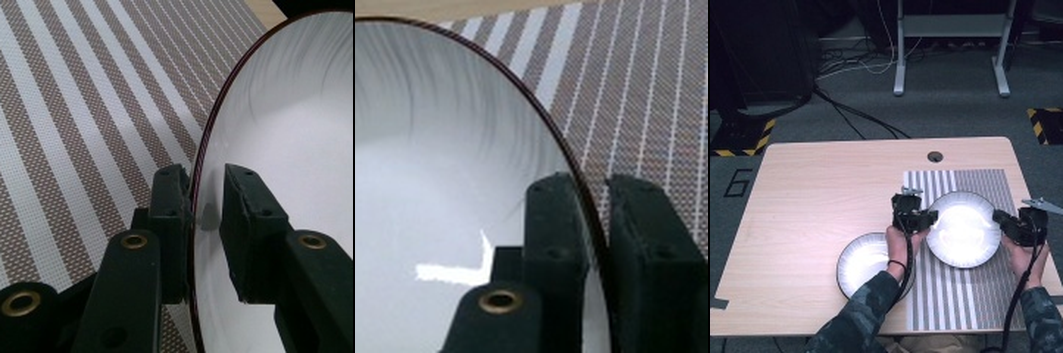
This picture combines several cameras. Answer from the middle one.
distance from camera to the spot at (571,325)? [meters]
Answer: Roughly 0.075 meters.
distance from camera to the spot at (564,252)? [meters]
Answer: Roughly 0.077 meters.
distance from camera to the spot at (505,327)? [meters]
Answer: Roughly 0.064 meters.
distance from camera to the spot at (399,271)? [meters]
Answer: Roughly 0.162 meters.
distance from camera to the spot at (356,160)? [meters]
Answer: Roughly 0.176 meters.
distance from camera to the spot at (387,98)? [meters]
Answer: Roughly 0.165 meters.
